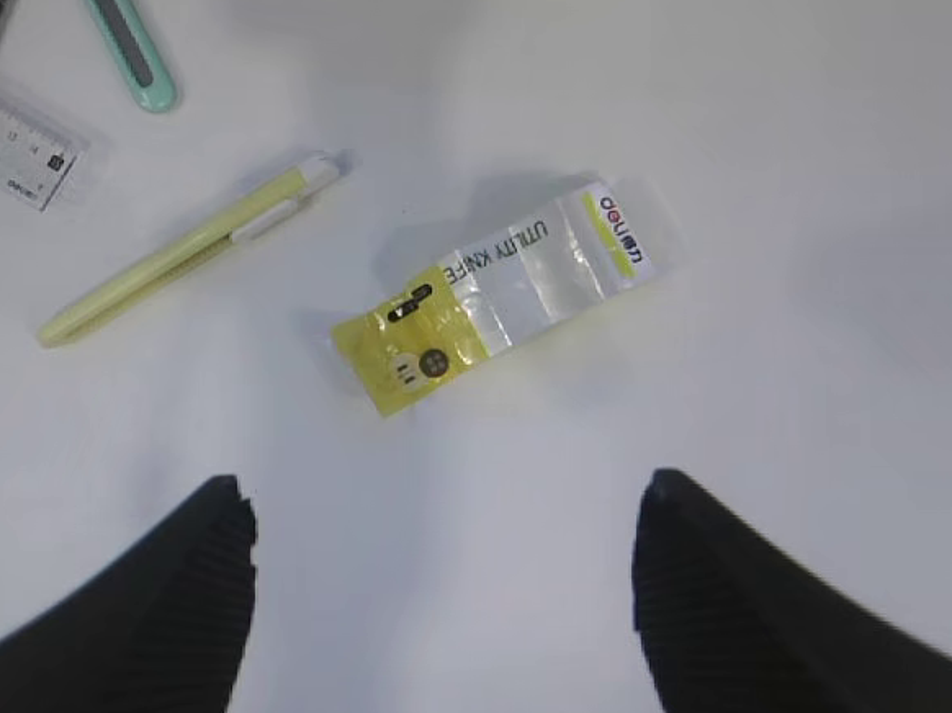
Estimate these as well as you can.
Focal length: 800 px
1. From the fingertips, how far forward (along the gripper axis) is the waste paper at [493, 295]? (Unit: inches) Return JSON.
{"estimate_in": 6}
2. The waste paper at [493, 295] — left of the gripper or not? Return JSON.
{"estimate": false}
